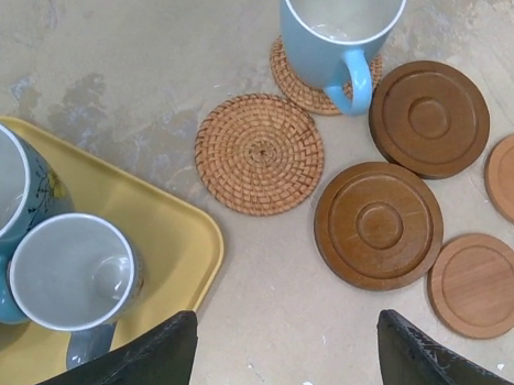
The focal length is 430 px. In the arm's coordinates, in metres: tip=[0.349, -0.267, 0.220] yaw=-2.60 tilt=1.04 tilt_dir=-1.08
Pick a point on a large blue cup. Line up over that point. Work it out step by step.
Large blue cup: pixel (338, 24)
Spot straight below the gripper: (275, 331)
Gap right in the image ≈ 0.045 m
Gap up in the image ≈ 0.236 m
Image right, in the arm's axes = (cos(yaw), sin(yaw)) = (cos(-2.60), sin(-2.60)) = (-0.857, -0.516)
Image up, in the arm's axes = (-sin(yaw), cos(yaw)) = (0.516, -0.857)
Move = gap right × image right + gap up × image up = 0.045 × (-0.857, -0.516) + 0.236 × (0.516, -0.857) = (0.083, -0.225) m
Goal = tip + move = (0.349, -0.267) + (0.083, -0.225) = (0.432, -0.492) m
Length of the move = √(0.083² + (-0.225)²) = 0.240 m
Already lined up (within 0.02 m)? 0.240 ≥ 0.02, so no
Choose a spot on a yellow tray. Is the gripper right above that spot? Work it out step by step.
Yellow tray: pixel (178, 240)
Spot straight below the gripper: (275, 331)
Gap right in the image ≈ -0.077 m
Gap up in the image ≈ 0.071 m
Image right, in the arm's axes = (cos(yaw), sin(yaw)) = (cos(-2.60), sin(-2.60)) = (-0.857, -0.516)
Image up, in the arm's axes = (-sin(yaw), cos(yaw)) = (0.516, -0.857)
Move = gap right × image right + gap up × image up = -0.077 × (-0.857, -0.516) + 0.071 × (0.516, -0.857) = (0.103, -0.021) m
Goal = tip + move = (0.349, -0.267) + (0.103, -0.021) = (0.452, -0.288) m
Length of the move = √(0.103² + (-0.021)²) = 0.105 m
Lined up (within 0.02 m)? 0.105 ≥ 0.02, so no
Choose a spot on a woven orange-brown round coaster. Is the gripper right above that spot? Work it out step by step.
Woven orange-brown round coaster: pixel (259, 151)
Spot straight below the gripper: (275, 331)
Gap right in the image ≈ -0.015 m
Gap up in the image ≈ 0.148 m
Image right, in the arm's axes = (cos(yaw), sin(yaw)) = (cos(-2.60), sin(-2.60)) = (-0.857, -0.516)
Image up, in the arm's axes = (-sin(yaw), cos(yaw)) = (0.516, -0.857)
Move = gap right × image right + gap up × image up = -0.015 × (-0.857, -0.516) + 0.148 × (0.516, -0.857) = (0.089, -0.119) m
Goal = tip + move = (0.349, -0.267) + (0.089, -0.119) = (0.438, -0.386) m
Length of the move = √(0.089² + (-0.119)²) = 0.149 m
Lined up (within 0.02 m)? 0.149 ≥ 0.02, so no
